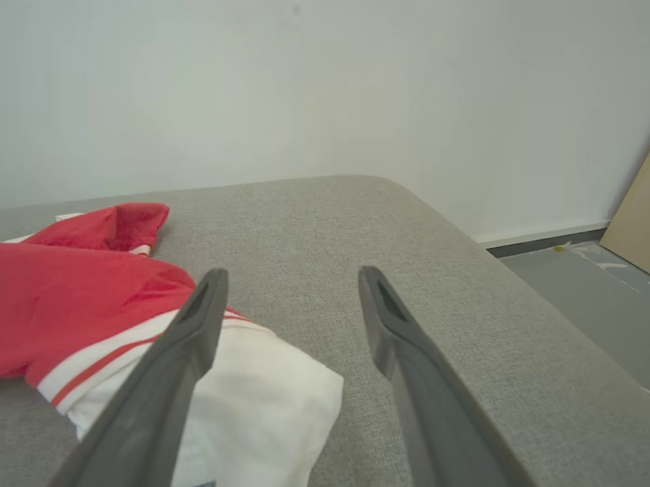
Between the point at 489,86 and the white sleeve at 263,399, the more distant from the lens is the point at 489,86.
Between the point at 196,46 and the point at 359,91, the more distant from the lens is the point at 359,91.
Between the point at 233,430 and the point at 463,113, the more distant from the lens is the point at 463,113.
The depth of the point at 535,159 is 31 inches.
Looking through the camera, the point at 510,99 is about 27 inches away.
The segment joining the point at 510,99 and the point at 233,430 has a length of 30 inches.
